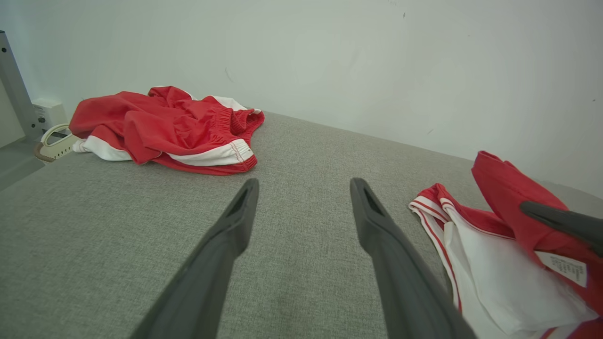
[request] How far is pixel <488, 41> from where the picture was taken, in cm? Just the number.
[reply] 49.5
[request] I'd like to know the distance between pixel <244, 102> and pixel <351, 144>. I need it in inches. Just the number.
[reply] 14.9
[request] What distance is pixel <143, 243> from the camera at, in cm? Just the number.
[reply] 17.8
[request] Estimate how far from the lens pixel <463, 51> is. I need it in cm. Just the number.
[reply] 51.2
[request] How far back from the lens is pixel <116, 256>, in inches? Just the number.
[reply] 6.5
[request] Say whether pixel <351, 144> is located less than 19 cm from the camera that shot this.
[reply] no
